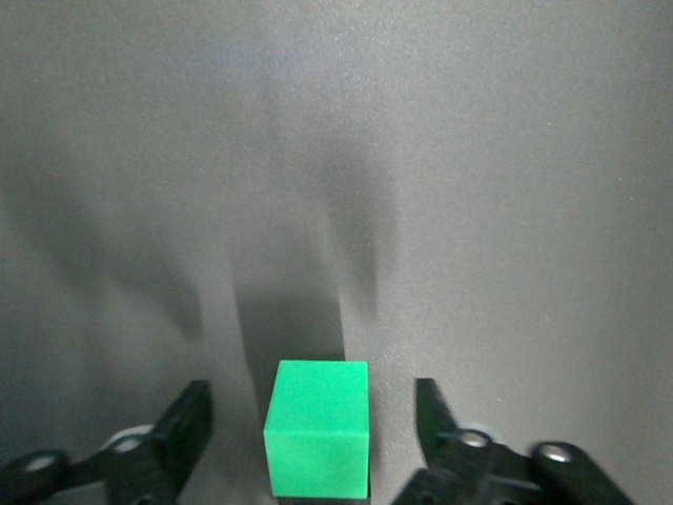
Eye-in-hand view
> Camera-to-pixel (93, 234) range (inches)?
6.8
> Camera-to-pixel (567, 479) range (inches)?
3.6
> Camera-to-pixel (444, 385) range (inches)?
8.1
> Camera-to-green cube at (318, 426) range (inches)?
4.9
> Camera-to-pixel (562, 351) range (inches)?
8.3
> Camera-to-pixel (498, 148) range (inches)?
7.3
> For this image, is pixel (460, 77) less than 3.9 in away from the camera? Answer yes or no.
no
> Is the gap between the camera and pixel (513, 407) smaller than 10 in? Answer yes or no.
yes
